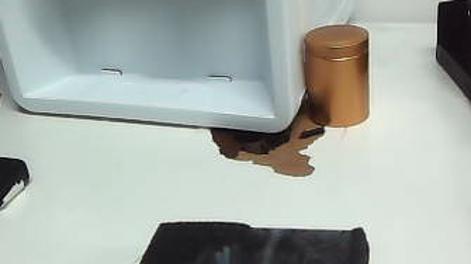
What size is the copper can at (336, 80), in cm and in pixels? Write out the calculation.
True size ≈ 7.4 cm
Endpoints: (336, 25), (336, 125)
Size in pixels = 125 - 25 = 100 px
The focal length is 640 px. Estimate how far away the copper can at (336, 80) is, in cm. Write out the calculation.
Distance from the camera = focal length · true size / size in pixels = 640 · 7.4 / 100 = 47.4 cm
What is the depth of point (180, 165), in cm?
44.9
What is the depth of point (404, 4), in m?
0.668
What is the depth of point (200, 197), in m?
0.413
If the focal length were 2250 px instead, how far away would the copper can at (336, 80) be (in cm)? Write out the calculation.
Distance from the camera = focal length · true size / size in pixels = 2250 · 7.4 / 100 = 166.5 cm
